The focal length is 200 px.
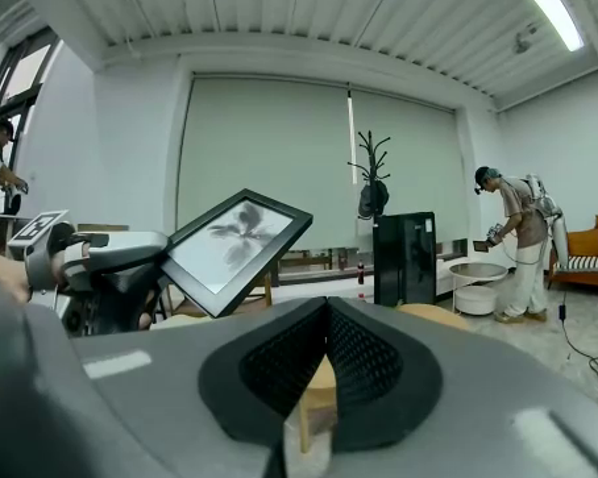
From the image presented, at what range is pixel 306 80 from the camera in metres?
1.71

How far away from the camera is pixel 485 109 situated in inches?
70.44

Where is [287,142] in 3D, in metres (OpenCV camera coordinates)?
(-0.131, -0.928, 1.794)

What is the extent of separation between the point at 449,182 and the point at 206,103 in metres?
3.02

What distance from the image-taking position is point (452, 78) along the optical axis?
5.206 feet

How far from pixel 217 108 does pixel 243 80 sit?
40.7 centimetres

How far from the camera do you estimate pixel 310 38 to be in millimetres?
1382

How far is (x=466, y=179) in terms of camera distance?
2.02m

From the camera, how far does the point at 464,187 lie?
6.791ft

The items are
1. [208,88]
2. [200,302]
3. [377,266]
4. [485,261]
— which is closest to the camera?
[200,302]

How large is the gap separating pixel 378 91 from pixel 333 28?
2.982 ft

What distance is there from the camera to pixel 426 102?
73.85 inches

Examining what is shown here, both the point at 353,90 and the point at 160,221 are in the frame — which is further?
the point at 353,90

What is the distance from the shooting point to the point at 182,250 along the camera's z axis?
0.20 metres

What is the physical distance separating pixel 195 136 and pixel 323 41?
1621mm

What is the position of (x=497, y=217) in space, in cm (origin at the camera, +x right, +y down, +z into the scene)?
(271.4, -16.6, 193.6)

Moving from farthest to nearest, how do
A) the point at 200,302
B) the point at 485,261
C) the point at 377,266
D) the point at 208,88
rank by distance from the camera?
the point at 485,261
the point at 208,88
the point at 377,266
the point at 200,302

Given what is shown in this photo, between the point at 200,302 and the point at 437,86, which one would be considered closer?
the point at 200,302

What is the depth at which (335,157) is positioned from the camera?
1861 mm

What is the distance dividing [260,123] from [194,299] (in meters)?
1.98

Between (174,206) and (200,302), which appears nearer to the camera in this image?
(200,302)

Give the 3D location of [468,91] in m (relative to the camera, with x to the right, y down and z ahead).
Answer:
(2.354, -2.010, 1.666)

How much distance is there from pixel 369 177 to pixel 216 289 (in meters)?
1.51
